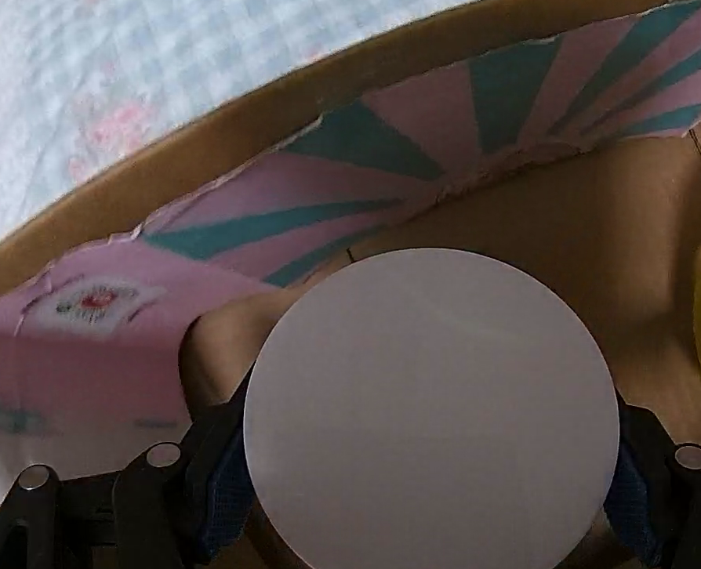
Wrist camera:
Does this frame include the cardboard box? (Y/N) Y.
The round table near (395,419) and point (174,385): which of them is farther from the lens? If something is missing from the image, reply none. none
